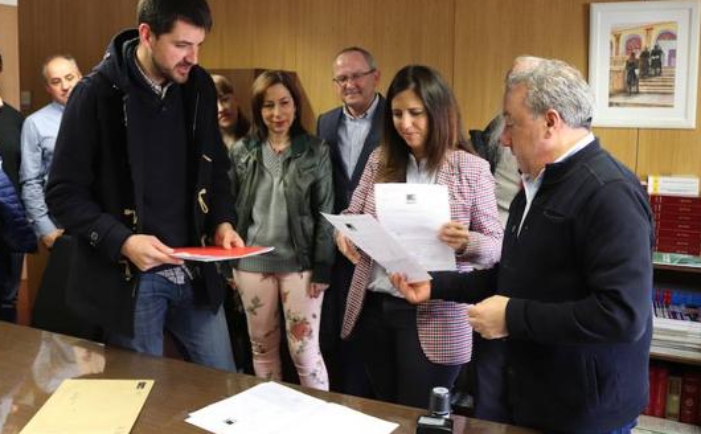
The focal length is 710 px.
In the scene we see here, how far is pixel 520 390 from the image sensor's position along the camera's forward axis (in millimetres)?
1505

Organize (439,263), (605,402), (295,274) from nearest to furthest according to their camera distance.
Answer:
1. (605,402)
2. (439,263)
3. (295,274)

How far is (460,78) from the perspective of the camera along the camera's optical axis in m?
3.47

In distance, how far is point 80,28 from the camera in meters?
4.52

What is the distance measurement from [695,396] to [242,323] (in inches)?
81.0

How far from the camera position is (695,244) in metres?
2.90

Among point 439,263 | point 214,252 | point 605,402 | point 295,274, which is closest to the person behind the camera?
point 605,402

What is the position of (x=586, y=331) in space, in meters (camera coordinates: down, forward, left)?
(0.21, 1.32, -0.44)

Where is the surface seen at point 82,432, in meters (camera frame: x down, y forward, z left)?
(0.41, 1.36, 0.52)

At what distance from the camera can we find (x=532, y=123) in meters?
1.46

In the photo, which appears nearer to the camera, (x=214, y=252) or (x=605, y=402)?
(x=605, y=402)

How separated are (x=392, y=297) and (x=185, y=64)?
93 cm

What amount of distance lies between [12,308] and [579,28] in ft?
9.08

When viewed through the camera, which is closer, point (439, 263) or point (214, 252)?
point (214, 252)

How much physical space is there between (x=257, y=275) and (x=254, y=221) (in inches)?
8.9

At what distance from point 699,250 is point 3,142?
3292 mm

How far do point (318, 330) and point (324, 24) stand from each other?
1.69 m

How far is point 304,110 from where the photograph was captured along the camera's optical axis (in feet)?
12.7

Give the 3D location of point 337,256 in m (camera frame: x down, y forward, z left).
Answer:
(0.17, 3.01, 0.05)

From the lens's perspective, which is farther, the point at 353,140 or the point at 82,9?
the point at 82,9

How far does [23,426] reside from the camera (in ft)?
4.53

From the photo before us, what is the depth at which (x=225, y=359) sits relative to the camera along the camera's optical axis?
6.56 ft

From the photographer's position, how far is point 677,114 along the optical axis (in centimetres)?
307
